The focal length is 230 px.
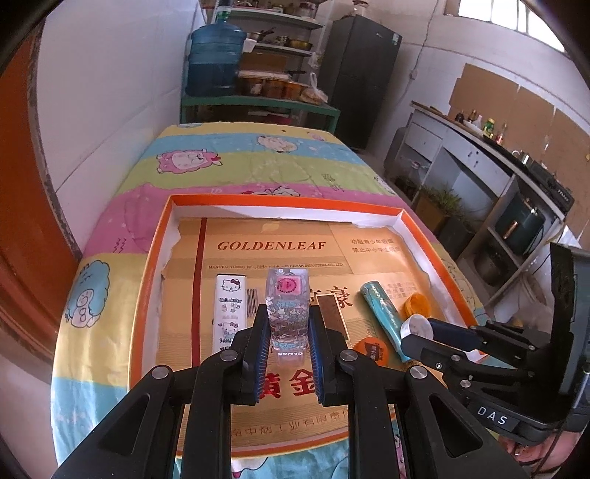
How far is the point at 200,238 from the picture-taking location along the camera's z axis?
0.219 m

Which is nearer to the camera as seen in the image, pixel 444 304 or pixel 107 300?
pixel 107 300

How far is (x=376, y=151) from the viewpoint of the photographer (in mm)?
2194

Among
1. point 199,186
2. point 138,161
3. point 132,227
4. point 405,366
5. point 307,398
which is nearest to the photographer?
point 307,398

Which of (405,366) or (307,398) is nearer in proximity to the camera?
(307,398)

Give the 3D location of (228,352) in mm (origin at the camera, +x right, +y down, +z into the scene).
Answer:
(-24, 38, 80)

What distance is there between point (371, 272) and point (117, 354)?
0.815 ft

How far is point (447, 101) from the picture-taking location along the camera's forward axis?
1.266m

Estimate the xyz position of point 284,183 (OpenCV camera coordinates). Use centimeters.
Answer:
(-0.9, -10.4, 33.2)

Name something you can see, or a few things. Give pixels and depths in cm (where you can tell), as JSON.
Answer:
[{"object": "clear bottle", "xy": [287, 313]}, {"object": "white kitty box", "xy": [229, 310], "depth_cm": 15.7}]

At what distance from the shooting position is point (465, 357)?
0.106m

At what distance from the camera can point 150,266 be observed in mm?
152

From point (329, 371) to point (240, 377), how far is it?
32 millimetres

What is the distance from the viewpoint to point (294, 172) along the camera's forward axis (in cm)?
36.8

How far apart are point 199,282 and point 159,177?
216 mm

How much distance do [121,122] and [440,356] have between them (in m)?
0.486

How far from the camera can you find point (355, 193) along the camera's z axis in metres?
0.358

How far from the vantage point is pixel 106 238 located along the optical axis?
19.1cm
